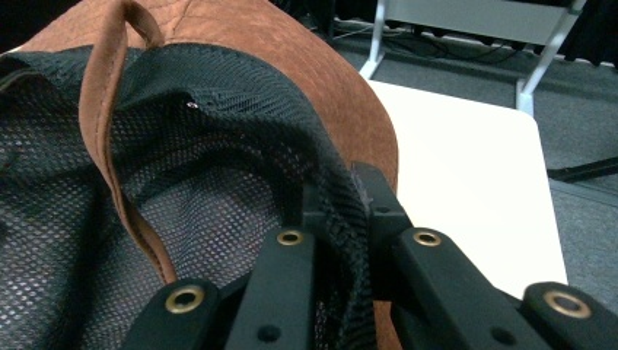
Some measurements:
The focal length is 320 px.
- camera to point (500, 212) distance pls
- 30.8 cm
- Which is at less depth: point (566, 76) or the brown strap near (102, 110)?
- the brown strap near (102, 110)
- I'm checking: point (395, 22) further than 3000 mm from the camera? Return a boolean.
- false
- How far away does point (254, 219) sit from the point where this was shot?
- 12.0 cm
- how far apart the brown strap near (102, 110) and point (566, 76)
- 220.5 cm
